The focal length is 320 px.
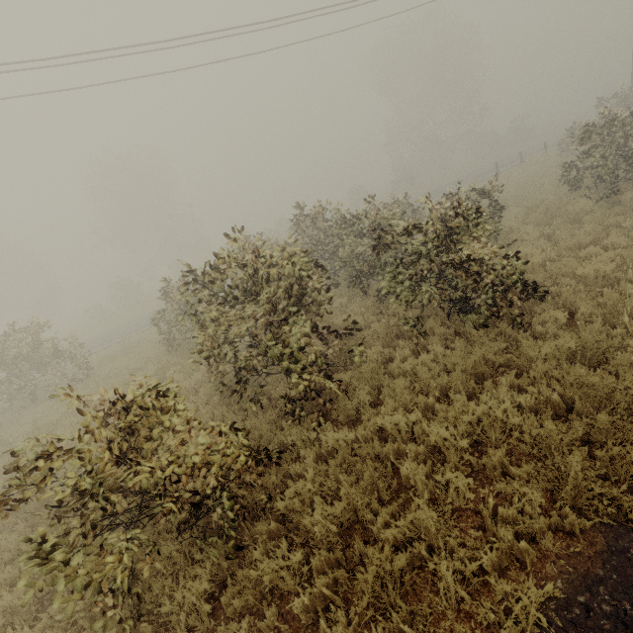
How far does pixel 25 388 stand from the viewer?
1370 cm

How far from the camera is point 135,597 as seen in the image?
391cm

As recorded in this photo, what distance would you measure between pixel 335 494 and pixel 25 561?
11.5 ft

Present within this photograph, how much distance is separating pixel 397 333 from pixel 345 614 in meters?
5.66

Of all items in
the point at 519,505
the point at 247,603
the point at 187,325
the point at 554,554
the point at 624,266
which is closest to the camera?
the point at 554,554

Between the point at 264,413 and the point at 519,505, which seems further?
the point at 264,413

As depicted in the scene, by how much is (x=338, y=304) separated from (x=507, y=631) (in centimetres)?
884

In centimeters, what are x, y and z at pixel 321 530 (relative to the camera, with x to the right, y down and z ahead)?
(7, 261, 386)

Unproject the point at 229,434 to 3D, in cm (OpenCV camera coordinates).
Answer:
(-117, 160, 429)

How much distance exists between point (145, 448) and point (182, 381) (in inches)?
243

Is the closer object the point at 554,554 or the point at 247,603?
the point at 554,554

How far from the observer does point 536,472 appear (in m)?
3.65

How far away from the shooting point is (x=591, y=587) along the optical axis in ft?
9.50

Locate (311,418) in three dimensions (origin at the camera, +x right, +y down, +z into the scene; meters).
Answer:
(-0.11, 2.08, 6.43)

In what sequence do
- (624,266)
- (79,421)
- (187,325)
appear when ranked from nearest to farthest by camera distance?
1. (624,266)
2. (79,421)
3. (187,325)

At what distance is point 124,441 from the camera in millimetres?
4027

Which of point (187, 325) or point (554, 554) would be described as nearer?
point (554, 554)

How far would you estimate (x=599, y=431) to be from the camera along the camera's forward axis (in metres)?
3.85

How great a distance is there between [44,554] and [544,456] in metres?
5.74

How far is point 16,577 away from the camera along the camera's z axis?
5188 mm

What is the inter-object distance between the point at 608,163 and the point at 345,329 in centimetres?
1067

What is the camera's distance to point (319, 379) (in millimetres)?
5500
